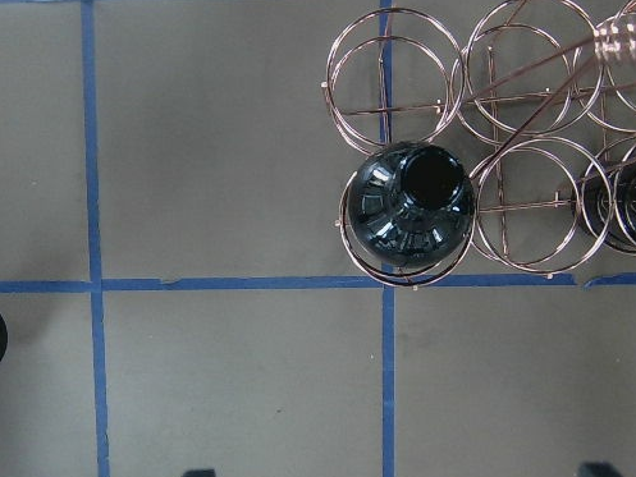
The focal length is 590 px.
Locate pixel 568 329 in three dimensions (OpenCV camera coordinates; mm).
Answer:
(209, 76, 479)

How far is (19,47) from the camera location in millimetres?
506

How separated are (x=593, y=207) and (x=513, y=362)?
0.488 feet

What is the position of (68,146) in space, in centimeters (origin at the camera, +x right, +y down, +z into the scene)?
(-20.6, -7.6, 50.7)

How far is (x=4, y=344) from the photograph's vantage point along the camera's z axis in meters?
0.514

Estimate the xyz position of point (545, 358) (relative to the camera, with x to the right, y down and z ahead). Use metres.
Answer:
(0.190, 0.101, 0.482)

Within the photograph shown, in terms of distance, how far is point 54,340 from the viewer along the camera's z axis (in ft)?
1.690

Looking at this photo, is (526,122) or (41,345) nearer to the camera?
(526,122)

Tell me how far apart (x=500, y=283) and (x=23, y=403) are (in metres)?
0.420

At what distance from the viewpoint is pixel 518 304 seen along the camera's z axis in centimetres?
48.1

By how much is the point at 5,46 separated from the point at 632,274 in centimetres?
55.0

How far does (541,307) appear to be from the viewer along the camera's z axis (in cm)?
48.0

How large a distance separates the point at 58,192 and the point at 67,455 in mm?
227

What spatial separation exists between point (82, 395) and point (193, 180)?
208 millimetres

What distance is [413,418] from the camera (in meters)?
0.493

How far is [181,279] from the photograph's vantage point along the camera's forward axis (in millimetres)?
504

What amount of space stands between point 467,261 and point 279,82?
0.213 meters

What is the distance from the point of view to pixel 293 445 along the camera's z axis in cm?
50.2

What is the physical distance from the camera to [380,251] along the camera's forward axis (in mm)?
330

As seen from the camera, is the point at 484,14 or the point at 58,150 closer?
the point at 484,14

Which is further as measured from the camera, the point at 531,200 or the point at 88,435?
the point at 88,435
